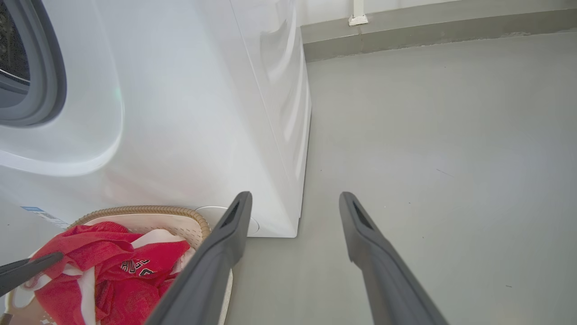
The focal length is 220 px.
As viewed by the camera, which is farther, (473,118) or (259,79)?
(473,118)

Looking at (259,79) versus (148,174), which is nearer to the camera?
(259,79)

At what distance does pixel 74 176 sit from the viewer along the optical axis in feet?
1.031

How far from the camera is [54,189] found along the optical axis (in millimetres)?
357

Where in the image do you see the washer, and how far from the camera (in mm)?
(180, 113), 201 mm

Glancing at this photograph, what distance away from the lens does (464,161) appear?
1.451 ft

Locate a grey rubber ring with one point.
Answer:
(52, 76)

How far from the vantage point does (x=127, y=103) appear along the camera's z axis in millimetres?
200

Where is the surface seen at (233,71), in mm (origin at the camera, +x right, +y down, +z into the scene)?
(-43, -72, 178)

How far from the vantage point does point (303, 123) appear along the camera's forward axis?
491mm

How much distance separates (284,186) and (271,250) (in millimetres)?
159

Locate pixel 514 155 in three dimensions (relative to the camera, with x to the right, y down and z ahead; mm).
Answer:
(452, -10, 424)

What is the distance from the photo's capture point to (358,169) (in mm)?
489

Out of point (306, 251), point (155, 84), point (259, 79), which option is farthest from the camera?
point (306, 251)

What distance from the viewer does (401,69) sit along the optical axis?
73.0 centimetres

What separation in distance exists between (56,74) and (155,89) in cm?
12.3

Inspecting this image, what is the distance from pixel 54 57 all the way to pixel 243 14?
7.10 inches

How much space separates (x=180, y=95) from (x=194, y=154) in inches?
2.89

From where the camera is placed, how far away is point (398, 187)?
43.7 centimetres
